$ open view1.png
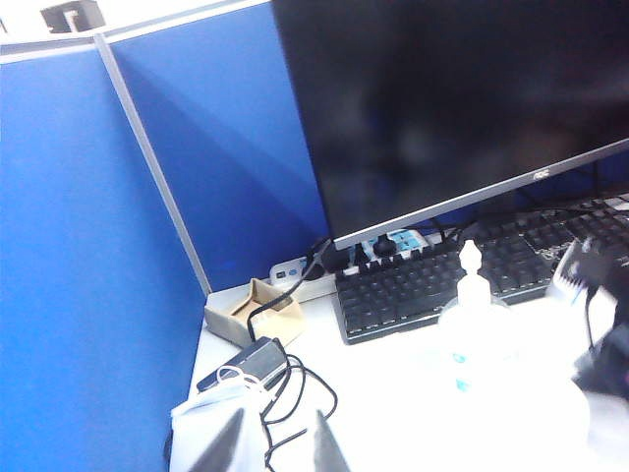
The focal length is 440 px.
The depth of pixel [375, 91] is 0.522 m.
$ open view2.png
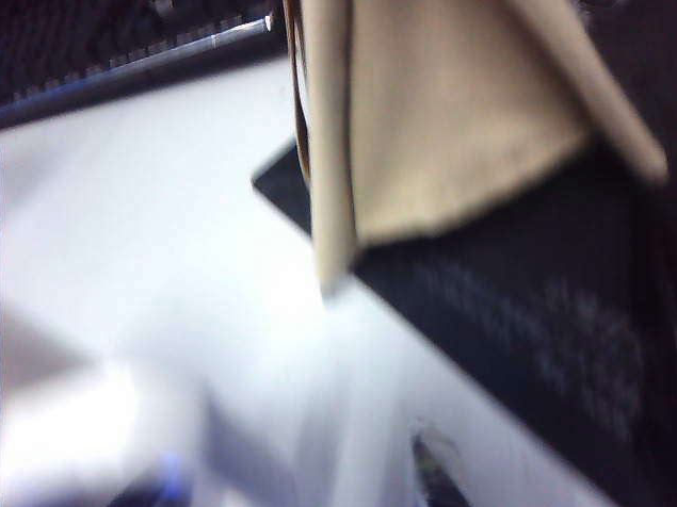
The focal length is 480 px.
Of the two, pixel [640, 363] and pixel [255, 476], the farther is pixel [255, 476].
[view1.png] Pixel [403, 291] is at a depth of 0.638 m.
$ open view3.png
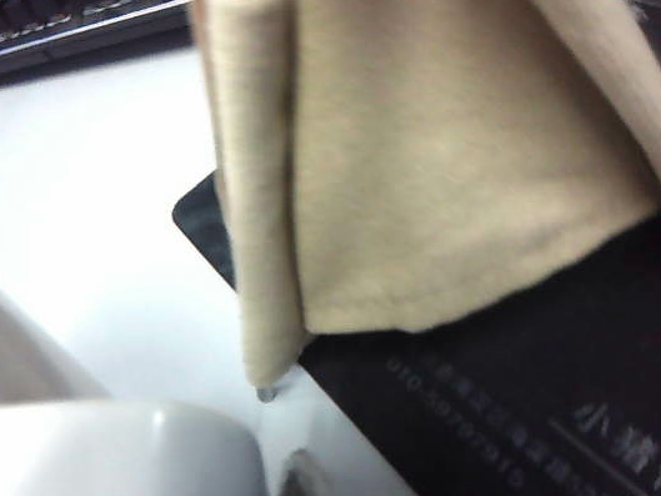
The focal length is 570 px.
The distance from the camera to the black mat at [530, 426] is 0.134 m.
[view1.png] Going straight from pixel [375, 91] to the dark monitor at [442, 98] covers 0.089 m.
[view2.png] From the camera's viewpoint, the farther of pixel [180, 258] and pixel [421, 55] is pixel [180, 258].
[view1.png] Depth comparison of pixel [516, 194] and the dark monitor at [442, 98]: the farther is pixel [516, 194].
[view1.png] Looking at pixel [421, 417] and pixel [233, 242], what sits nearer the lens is pixel [421, 417].
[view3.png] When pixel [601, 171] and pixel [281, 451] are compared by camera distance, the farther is pixel [281, 451].
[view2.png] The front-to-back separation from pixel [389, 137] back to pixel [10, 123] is 0.282 m.
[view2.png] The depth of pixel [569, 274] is 0.160 m.
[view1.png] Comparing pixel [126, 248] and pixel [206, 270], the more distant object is pixel [206, 270].
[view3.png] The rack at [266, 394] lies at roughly 0.163 m from the camera.
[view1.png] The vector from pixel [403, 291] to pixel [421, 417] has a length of 0.189 m.
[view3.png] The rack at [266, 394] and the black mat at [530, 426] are 0.071 m apart.
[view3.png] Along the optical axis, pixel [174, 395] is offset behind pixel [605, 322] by 0.032 m.
